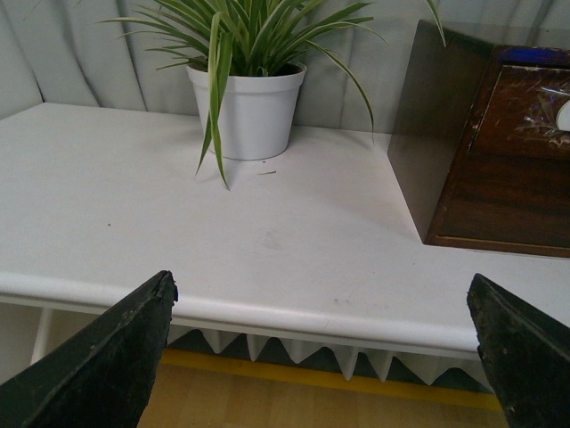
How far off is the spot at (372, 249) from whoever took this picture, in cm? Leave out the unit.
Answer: 39.0
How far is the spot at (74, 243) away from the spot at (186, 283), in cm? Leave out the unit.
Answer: 14.1
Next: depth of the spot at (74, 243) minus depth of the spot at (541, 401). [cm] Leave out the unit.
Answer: 29.9
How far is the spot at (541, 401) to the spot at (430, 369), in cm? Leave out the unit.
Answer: 99.3
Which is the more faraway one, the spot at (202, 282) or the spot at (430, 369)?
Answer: spot at (430, 369)
